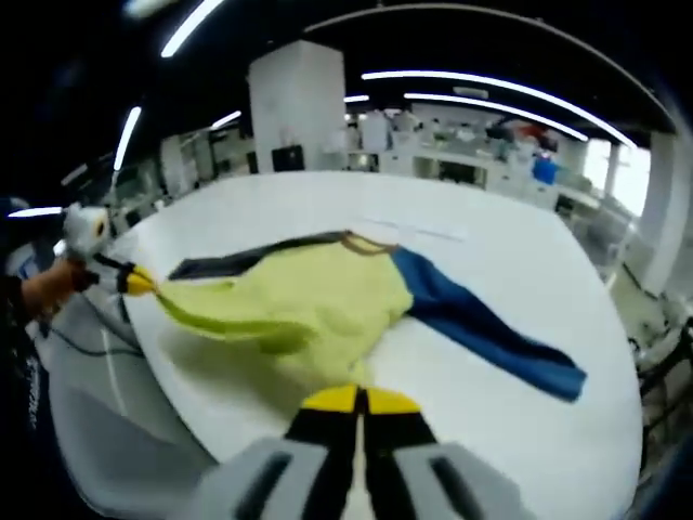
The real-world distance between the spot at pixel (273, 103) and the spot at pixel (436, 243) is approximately 3201 millimetres.
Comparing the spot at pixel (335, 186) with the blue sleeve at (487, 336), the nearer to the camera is the blue sleeve at (487, 336).
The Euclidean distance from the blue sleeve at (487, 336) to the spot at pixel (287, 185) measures 1058 millimetres.
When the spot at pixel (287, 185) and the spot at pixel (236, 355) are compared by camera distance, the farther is the spot at pixel (287, 185).
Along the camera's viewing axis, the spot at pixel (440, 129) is 4730 millimetres out.
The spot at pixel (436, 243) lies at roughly 483 millimetres from the camera.
